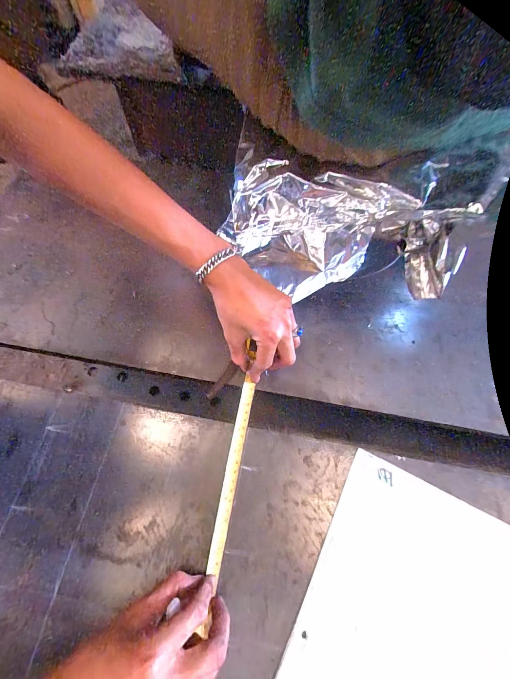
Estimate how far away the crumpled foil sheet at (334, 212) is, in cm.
35.9
